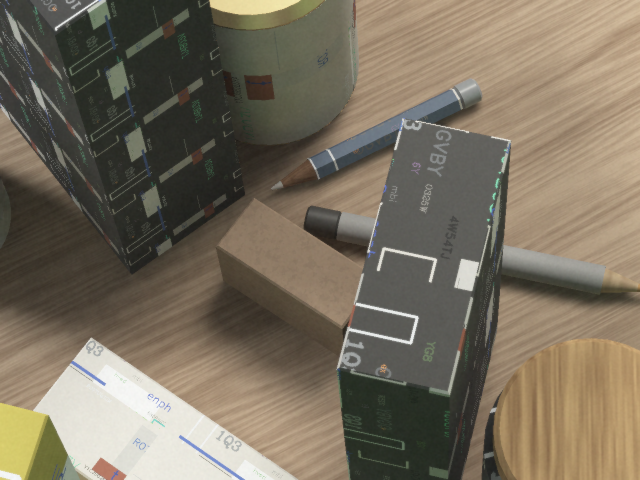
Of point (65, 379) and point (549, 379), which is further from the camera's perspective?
point (65, 379)

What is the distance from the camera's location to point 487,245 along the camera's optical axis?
0.751 meters

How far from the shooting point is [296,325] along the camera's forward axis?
0.922 m

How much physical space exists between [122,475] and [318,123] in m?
0.173

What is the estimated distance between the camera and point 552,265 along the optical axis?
36.19 inches

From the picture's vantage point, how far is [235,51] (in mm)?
877

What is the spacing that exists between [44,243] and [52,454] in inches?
8.22

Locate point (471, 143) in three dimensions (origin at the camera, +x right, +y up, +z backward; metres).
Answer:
(0.049, 0.031, -0.756)

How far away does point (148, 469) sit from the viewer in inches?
34.28

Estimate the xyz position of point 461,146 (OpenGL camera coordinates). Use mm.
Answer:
(46, 30, -756)

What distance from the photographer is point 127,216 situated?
0.891 meters

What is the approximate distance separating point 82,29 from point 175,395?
182mm

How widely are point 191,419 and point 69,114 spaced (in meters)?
0.132

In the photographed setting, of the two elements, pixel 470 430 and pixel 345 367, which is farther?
pixel 470 430

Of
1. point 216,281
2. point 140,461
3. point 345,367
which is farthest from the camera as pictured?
point 216,281

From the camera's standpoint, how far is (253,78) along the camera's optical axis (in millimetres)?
897

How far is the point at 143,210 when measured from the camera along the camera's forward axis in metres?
0.896
